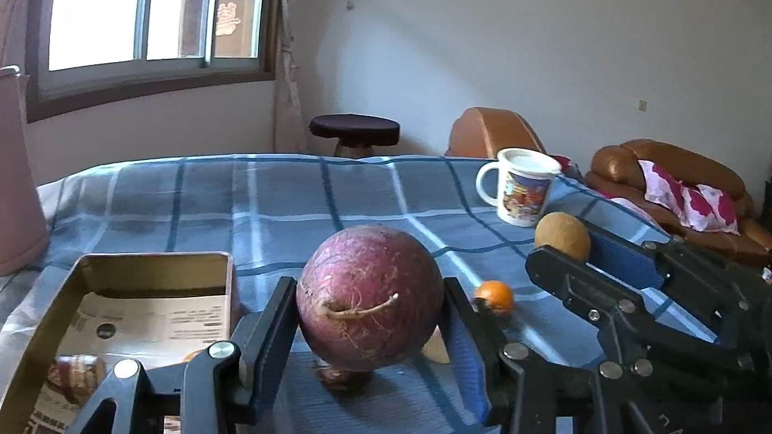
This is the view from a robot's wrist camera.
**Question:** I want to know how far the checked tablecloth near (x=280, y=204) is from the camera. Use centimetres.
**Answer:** Roughly 43 centimetres.

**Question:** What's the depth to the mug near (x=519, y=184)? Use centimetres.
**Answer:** 44 centimetres.

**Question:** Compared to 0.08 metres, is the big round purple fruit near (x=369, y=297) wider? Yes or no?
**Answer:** no

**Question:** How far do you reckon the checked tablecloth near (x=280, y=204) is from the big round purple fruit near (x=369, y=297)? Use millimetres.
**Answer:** roughly 360 millimetres

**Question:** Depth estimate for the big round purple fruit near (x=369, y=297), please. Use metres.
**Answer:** It's about 0.09 metres away.

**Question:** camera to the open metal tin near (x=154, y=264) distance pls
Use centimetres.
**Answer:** Looks like 24 centimetres.

